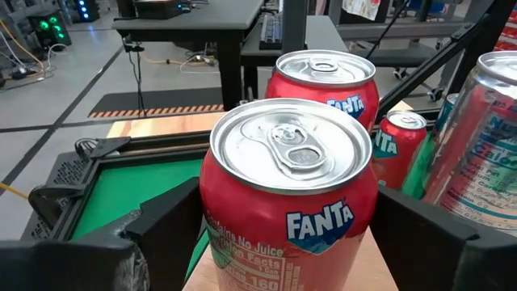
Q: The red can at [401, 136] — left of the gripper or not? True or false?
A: False.
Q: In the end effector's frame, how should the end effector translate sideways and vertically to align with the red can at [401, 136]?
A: 0.193 m right, 0.058 m down.
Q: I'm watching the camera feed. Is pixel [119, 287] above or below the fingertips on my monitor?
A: Below.
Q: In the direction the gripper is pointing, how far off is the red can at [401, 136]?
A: 0.266 m.
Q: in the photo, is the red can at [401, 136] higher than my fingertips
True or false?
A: True.
